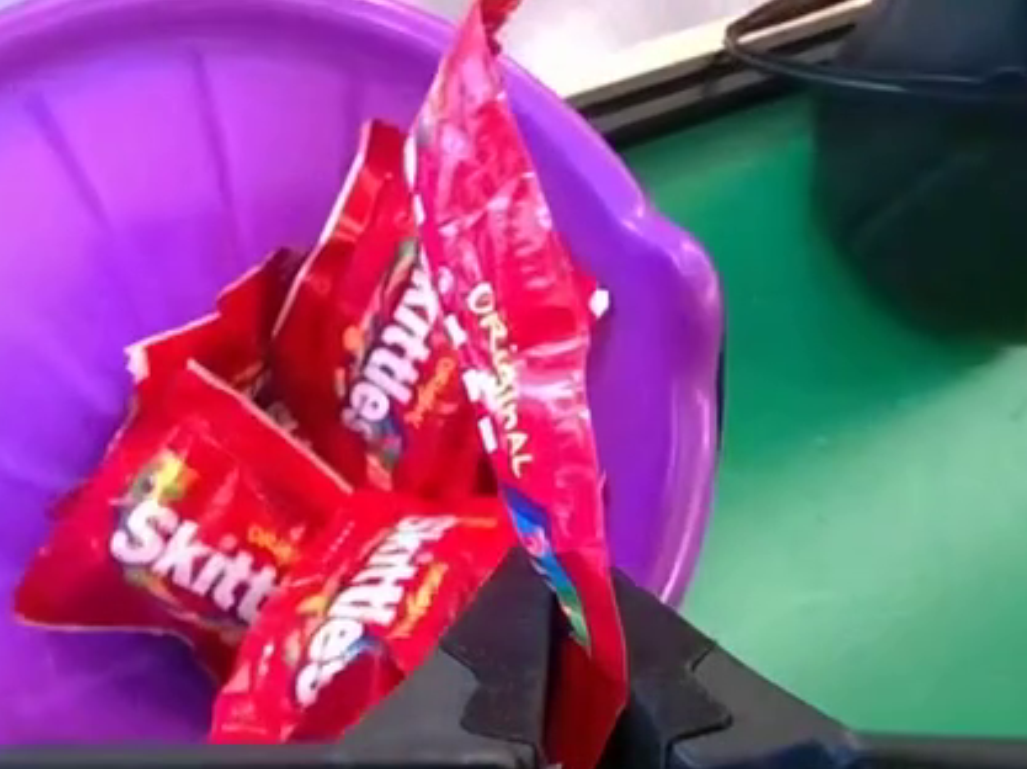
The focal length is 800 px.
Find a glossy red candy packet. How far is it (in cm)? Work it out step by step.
Pixel: (208, 499)
Endpoints: (119, 627), (265, 416)
Size in the image = √((265 − 119)² + (627 − 416)²) = 257 px
Real size ≈ 5.8 cm
Depth = focal length × real size / size in the image = 800 × 5.8 / 257 = 18.1 cm
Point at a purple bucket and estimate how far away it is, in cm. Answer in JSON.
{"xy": [20, 213], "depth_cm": 16.6}
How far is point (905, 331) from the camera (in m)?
0.32
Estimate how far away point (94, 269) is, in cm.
19.4
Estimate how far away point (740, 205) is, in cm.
32.3
